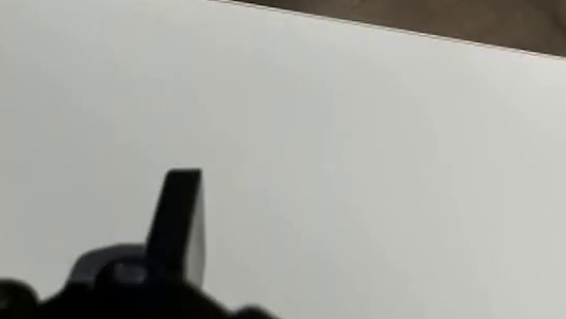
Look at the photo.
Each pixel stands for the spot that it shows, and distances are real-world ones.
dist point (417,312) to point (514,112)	0.167m
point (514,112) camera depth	0.587m
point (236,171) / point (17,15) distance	0.188m
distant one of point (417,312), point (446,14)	Point (446,14)
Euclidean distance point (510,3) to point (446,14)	0.126m
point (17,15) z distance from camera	0.532m
